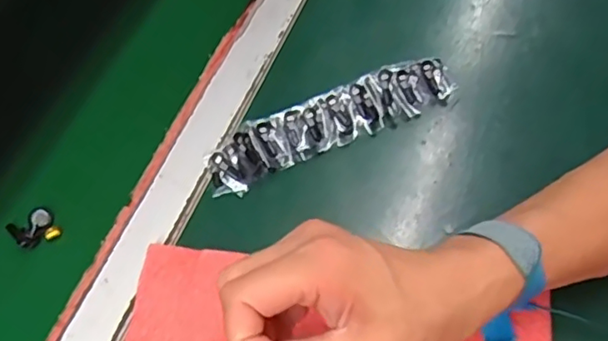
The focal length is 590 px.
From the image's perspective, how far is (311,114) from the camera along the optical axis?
1.481 feet

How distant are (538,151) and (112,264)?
0.324 m

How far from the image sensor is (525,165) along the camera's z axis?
44.2cm

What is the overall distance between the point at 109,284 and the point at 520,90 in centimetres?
34.3

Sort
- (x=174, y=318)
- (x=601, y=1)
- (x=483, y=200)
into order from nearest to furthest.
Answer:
(x=174, y=318), (x=483, y=200), (x=601, y=1)

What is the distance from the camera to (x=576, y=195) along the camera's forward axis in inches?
13.07

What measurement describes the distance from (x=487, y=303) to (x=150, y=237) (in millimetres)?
237

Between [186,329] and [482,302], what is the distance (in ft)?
0.619

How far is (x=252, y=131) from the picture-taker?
437 millimetres

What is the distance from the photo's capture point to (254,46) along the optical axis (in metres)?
0.508

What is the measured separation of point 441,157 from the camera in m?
0.445

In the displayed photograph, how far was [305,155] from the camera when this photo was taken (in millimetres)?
444

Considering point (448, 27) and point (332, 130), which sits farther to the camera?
point (448, 27)

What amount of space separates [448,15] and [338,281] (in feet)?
1.096

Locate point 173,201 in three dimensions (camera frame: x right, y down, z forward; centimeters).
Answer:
(-9.6, 2.3, 43.9)

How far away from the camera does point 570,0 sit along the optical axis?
19.91 inches

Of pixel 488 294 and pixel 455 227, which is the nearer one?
pixel 488 294

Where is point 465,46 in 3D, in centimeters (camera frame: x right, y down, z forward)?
(13.5, -10.4, 49.7)

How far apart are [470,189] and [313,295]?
20.1 cm

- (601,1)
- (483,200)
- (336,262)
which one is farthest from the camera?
(601,1)

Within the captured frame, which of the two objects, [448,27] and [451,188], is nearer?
[451,188]

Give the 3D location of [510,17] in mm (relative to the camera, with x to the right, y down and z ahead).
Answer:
(178, -132, 509)

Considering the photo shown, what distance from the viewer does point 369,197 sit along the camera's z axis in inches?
16.86
